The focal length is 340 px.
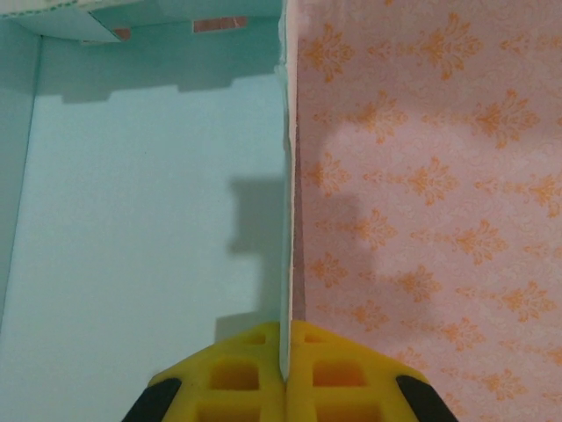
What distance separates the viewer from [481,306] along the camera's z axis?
1.420 ft

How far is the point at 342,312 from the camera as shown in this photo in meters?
0.518

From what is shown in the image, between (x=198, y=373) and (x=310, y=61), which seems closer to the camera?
(x=198, y=373)

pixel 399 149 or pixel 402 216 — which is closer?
pixel 399 149

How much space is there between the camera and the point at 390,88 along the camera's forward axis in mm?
372

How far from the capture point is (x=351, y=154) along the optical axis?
1.368 feet

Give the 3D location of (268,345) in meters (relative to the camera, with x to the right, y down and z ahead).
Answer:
(-0.004, 0.032, 0.079)

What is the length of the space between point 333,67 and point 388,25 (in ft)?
0.227

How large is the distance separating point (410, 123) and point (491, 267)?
0.200 meters

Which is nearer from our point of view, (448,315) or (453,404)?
(448,315)

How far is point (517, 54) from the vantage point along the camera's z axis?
319mm

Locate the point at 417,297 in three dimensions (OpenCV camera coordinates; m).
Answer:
(0.180, 0.121, 0.462)

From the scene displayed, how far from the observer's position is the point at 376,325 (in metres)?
0.505

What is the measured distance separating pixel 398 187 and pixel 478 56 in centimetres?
15.6

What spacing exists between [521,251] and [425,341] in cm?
18.4

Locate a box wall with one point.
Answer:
[158,220]

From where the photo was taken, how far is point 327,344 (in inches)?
3.09

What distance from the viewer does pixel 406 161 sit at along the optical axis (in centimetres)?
39.7
